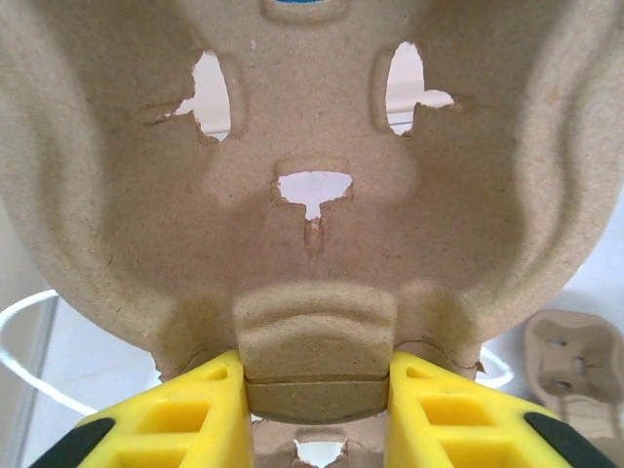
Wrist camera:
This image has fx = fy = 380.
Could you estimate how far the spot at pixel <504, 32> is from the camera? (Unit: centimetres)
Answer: 6.4
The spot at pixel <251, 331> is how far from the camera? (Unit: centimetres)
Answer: 7.8
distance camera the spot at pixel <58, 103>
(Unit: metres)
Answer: 0.062
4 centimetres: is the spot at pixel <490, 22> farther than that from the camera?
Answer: Yes
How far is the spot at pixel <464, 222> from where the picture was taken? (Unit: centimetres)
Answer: 8.5
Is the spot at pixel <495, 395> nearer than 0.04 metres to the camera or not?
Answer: No
